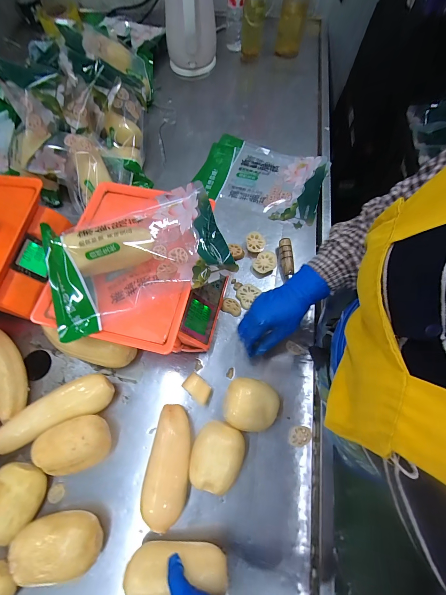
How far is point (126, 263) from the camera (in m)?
0.395
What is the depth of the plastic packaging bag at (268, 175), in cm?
68.3
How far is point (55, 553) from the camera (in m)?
0.367
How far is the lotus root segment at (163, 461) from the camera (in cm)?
44.0
